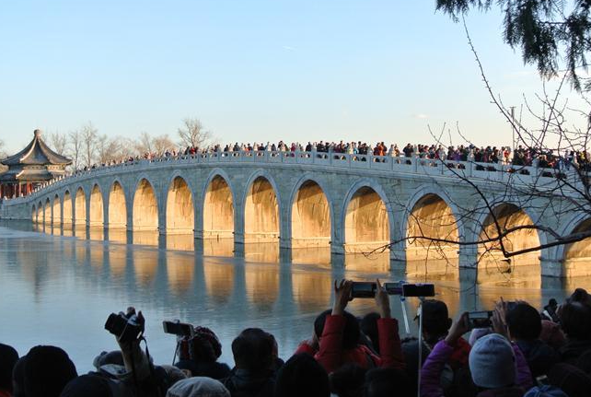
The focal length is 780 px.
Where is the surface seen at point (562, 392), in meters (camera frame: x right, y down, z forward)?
(1.11, 0.81, 3.30)

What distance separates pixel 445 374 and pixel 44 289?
18868mm

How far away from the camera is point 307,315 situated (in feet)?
55.7

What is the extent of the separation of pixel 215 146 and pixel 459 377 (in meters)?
36.1

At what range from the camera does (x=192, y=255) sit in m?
31.5

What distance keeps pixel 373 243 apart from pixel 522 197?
10.5 metres

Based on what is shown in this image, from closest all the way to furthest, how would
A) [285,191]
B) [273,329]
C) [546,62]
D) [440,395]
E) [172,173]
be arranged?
[440,395] → [546,62] → [273,329] → [285,191] → [172,173]

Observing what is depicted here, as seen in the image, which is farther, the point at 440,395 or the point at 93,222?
the point at 93,222

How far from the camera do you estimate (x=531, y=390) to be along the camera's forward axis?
129 inches

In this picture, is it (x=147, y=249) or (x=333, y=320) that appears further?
(x=147, y=249)

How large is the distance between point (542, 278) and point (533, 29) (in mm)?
15920

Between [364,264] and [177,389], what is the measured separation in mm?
23341

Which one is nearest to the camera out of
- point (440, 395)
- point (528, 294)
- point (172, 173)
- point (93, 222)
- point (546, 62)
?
point (440, 395)

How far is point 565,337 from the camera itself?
547 cm

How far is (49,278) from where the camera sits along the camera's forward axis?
24163 mm

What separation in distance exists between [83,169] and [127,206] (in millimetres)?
10438

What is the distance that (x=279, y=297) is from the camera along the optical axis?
1964 centimetres

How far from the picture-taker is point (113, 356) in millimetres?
4784

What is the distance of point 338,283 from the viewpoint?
15.5ft

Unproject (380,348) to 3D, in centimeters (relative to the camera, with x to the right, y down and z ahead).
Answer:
(46, 81, 424)

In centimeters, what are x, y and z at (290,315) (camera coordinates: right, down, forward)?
(-11, 253, 1700)

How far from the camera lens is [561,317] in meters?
4.95

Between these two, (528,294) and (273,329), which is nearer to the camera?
(273,329)
